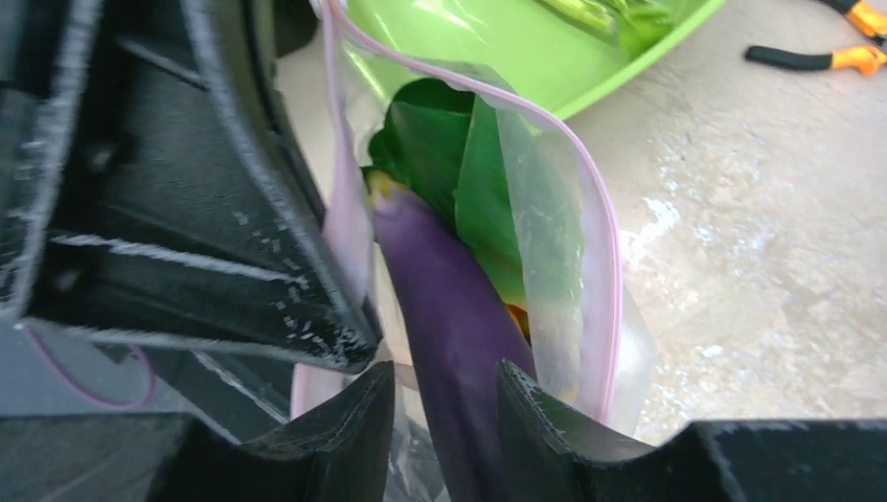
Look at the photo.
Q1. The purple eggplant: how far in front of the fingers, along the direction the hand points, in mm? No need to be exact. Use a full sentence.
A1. Depth-wise, along the approach, the purple eggplant lies in front of the fingers by 11 mm.

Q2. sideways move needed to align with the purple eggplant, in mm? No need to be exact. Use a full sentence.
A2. In the left-right direction, the purple eggplant is displaced from the claw by 7 mm to the right.

